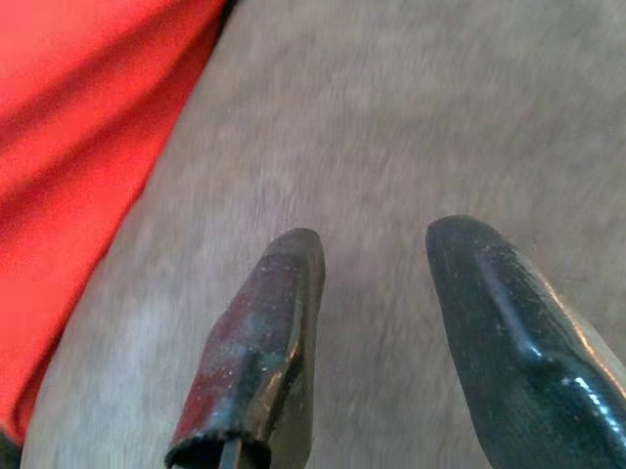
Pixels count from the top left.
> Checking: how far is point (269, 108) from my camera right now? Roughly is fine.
16 cm, roughly.
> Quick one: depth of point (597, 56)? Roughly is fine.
That's 16 cm.
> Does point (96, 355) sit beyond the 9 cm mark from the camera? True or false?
true
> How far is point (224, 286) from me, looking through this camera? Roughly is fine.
Somewhere near 13 cm.
